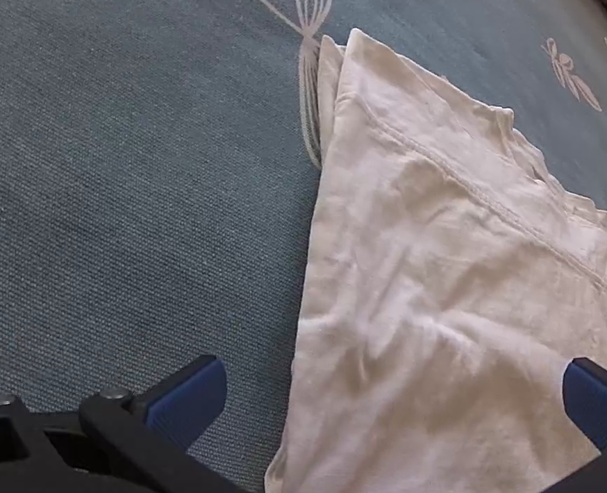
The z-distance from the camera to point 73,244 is 160mm.
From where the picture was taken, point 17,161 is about 156mm away.
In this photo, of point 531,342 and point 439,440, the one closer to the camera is point 439,440.
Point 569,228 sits 348mm from the camera.
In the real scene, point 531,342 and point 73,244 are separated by 232mm, point to point.
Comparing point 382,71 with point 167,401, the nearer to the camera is point 167,401.
